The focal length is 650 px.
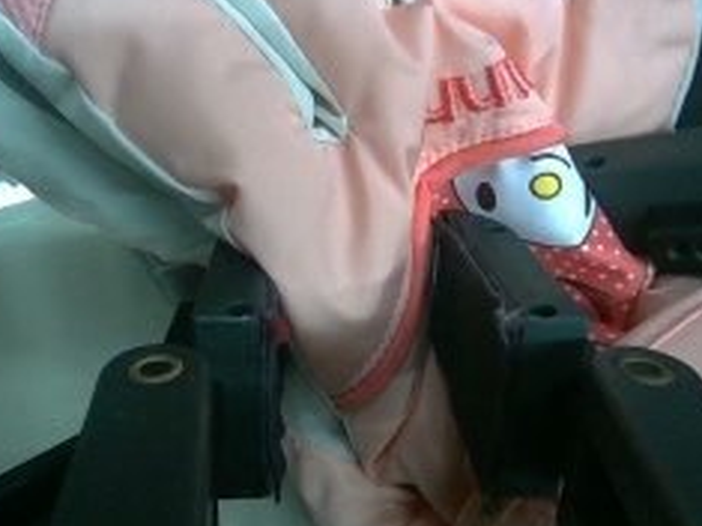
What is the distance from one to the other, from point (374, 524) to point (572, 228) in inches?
2.08

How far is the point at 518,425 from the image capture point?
0.075m

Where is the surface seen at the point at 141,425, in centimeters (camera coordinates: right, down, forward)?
(-2.0, 1.5, 5.9)

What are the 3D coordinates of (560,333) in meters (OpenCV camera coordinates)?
(0.022, 0.007, 0.071)

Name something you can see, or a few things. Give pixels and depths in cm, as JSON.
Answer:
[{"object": "pink glove", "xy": [327, 82], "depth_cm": 8.3}]

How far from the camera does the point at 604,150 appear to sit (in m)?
0.094

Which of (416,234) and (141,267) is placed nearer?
(416,234)

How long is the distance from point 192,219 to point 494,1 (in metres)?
0.052

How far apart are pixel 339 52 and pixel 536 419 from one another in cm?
5.0

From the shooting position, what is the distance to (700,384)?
0.067m

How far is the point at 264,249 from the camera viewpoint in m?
0.082

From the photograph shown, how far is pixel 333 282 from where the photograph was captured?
0.086 m

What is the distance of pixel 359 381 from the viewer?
0.093 meters

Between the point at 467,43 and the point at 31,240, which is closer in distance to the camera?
the point at 467,43

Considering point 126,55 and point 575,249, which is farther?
point 575,249

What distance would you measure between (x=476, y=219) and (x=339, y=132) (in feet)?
0.075

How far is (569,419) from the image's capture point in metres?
0.074

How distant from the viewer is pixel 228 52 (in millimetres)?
76
